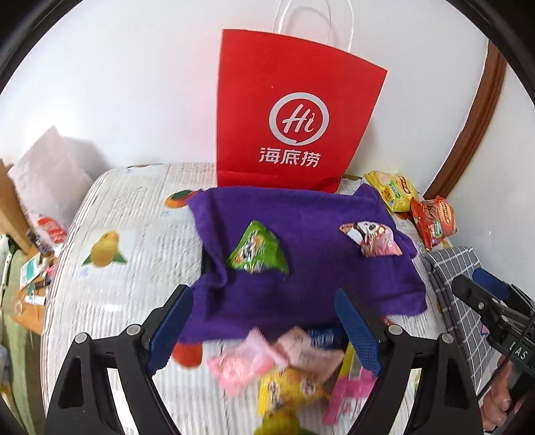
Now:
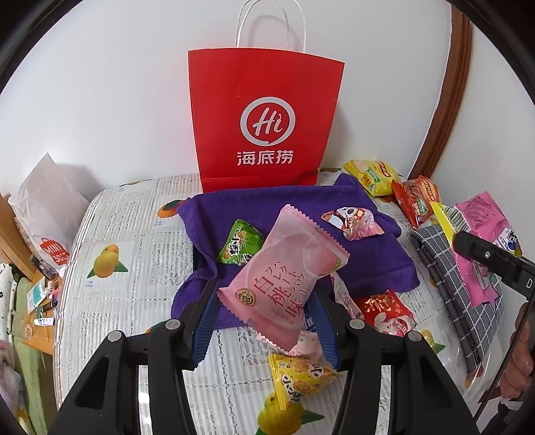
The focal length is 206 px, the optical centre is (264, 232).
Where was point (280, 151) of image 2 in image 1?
[307, 153]
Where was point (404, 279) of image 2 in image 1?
[413, 302]
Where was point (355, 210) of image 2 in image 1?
[377, 226]
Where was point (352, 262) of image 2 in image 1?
[365, 280]
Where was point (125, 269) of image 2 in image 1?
[125, 261]
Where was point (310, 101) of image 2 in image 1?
[347, 104]
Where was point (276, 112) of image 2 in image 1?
[310, 111]
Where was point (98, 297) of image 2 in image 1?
[92, 288]
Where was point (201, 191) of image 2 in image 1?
[214, 184]
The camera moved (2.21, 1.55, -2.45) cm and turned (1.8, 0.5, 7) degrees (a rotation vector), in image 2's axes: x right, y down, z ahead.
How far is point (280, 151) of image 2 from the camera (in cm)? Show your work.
Same point in image 1: (307, 153)
Lens distortion: too large to triangulate
Depth ≈ 32.7 cm
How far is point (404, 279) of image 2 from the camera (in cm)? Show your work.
Same point in image 1: (413, 302)
Lens distortion: too large to triangulate
Depth ≈ 26.8 cm
